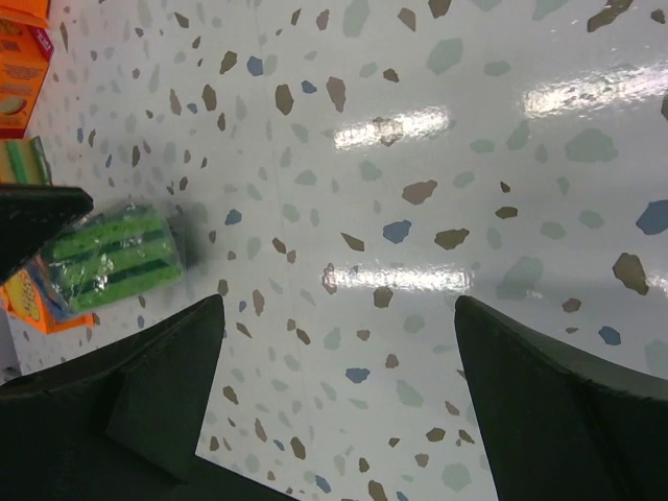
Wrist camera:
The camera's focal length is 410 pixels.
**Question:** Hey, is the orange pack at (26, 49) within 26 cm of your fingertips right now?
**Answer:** Nope.

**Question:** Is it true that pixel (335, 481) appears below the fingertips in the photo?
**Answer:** Yep.

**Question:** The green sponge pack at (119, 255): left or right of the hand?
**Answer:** left

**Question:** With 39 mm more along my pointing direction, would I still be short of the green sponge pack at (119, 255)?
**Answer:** Yep.

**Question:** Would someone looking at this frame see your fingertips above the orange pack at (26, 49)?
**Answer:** Nope.

